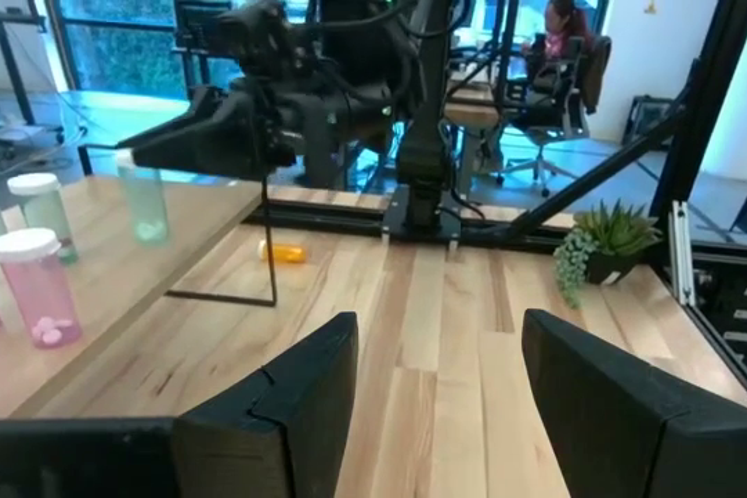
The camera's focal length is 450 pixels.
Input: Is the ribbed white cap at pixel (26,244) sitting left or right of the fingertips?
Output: left
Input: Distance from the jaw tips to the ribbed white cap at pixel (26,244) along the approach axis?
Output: 12.1 cm
